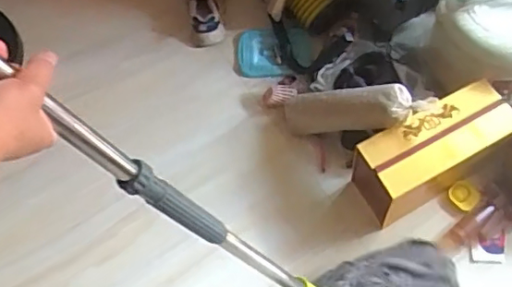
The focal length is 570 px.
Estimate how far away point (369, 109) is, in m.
1.109
